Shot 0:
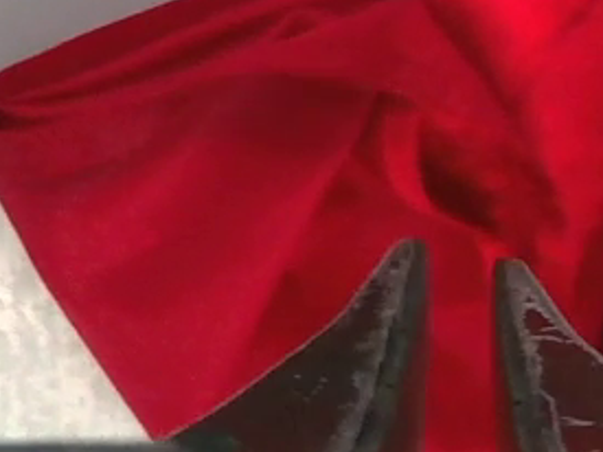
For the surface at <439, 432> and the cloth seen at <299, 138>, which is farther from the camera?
The surface at <439, 432>
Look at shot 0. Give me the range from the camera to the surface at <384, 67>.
~193 mm
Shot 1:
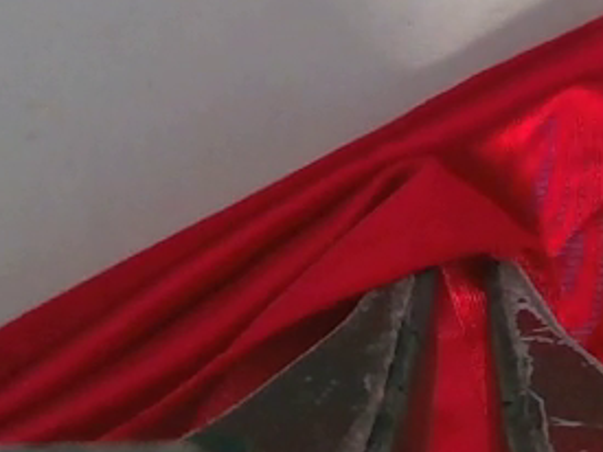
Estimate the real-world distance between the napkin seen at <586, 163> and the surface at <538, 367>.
~83 mm
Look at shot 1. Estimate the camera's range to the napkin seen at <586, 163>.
~167 mm
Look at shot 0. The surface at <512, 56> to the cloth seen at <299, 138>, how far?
~54 mm
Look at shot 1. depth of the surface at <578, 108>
~161 mm
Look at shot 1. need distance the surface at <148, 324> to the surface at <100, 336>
~7 mm
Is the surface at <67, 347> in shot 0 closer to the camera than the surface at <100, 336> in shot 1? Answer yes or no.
No
